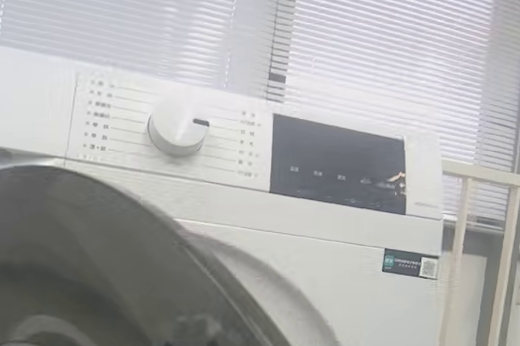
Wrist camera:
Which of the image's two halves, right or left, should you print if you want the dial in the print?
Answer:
Left.
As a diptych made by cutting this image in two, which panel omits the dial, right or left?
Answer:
Right.
